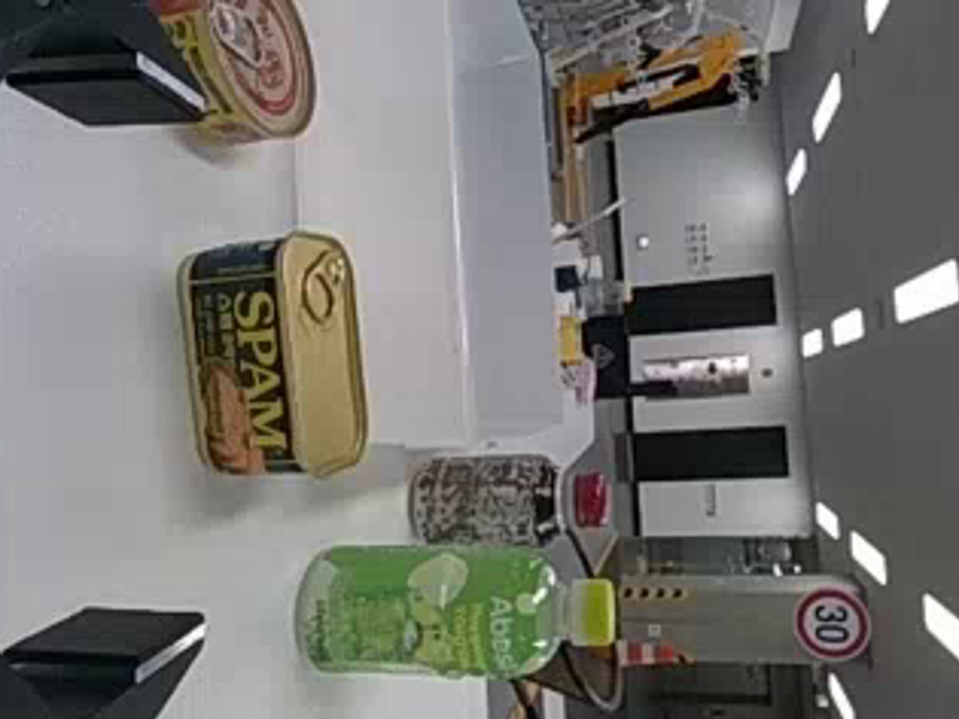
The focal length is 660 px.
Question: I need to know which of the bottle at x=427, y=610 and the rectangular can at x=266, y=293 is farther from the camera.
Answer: bottle

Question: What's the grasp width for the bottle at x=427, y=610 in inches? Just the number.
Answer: 2.4

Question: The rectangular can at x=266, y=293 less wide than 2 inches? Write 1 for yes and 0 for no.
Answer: 0

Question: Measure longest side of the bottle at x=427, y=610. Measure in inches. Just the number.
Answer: 6.2

